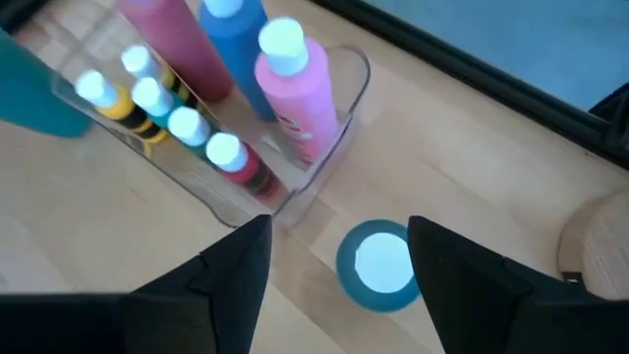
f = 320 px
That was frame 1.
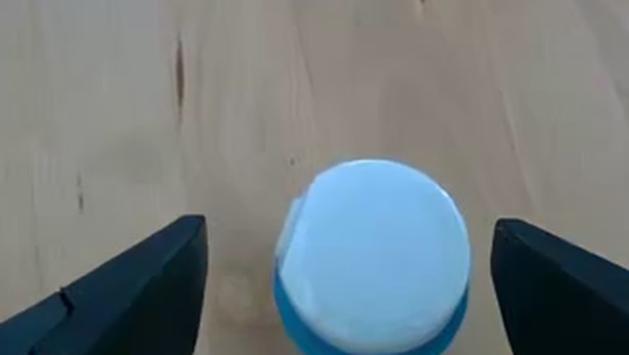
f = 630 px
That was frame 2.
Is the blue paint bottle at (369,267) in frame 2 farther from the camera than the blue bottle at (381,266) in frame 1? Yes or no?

No

